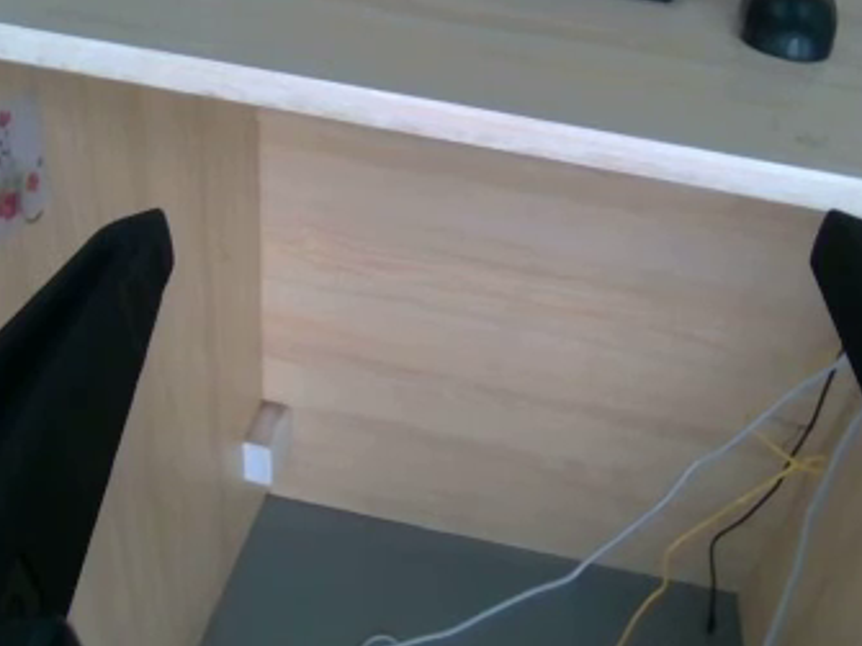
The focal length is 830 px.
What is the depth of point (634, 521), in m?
1.133
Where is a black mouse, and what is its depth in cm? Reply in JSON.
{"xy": [788, 9], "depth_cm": 44.9}
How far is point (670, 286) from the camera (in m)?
0.893
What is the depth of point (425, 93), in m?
0.377
